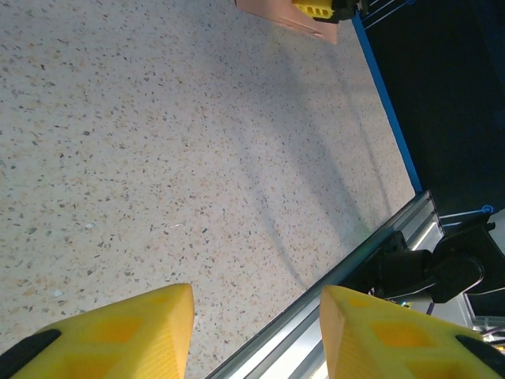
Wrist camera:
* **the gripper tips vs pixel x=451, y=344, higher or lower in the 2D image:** Higher.
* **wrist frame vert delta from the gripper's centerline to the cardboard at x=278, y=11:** Up: 9.9 cm.
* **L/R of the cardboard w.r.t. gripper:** Right.
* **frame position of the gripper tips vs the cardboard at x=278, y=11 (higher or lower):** Lower.
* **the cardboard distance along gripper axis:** 39.8 cm.
